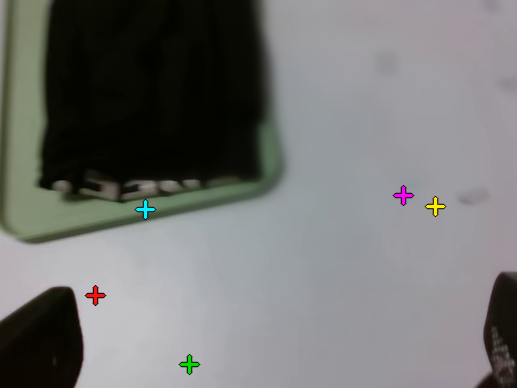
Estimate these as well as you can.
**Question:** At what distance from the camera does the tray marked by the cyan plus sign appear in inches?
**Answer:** 17.5 inches

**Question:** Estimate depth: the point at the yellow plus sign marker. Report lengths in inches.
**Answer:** 17.0 inches

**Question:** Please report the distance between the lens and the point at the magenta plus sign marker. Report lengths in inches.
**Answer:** 17.2 inches

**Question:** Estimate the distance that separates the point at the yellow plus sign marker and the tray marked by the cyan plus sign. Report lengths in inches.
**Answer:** 10.1 inches

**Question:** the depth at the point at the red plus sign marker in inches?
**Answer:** 16.6 inches

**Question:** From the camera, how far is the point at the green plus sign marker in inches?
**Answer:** 15.6 inches

